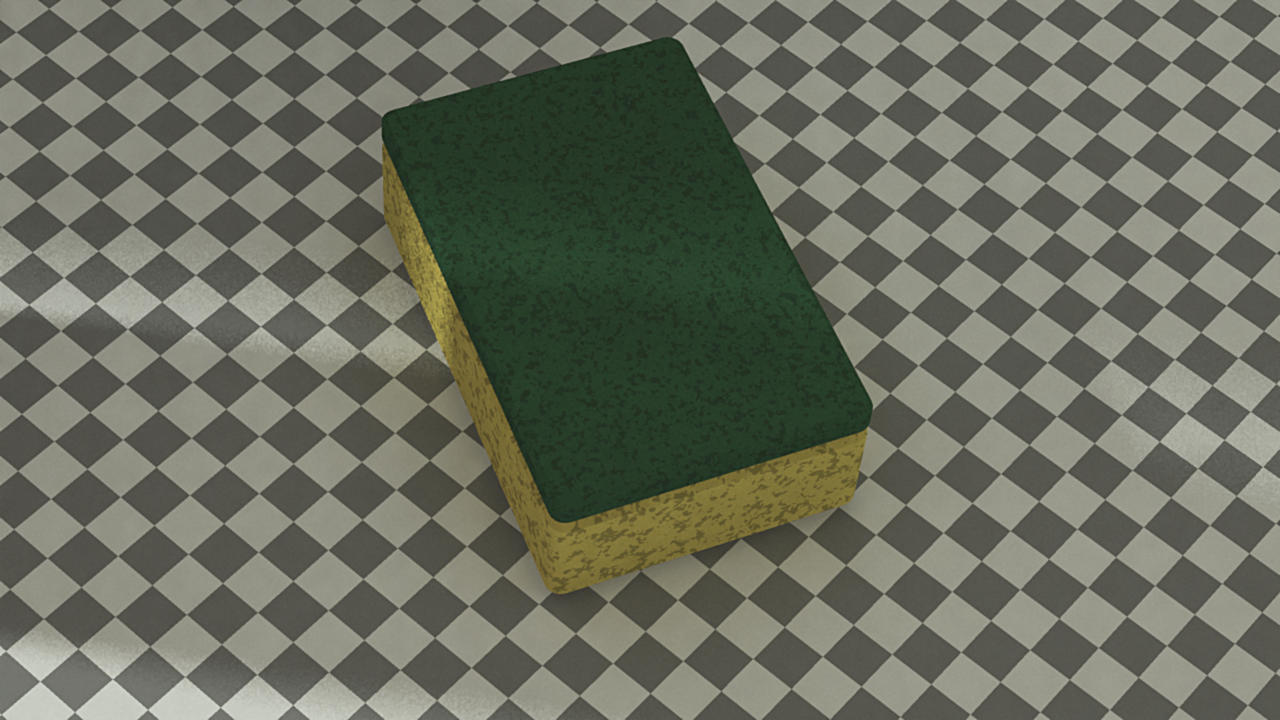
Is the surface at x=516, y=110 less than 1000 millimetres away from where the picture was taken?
Yes
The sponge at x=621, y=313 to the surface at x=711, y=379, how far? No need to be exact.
Around 19 millimetres
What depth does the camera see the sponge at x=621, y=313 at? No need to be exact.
Around 471 millimetres
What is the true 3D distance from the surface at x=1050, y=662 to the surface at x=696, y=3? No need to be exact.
Around 153 millimetres
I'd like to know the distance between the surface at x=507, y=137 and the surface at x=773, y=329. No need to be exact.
Around 59 millimetres
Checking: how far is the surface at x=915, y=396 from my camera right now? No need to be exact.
Around 501 millimetres
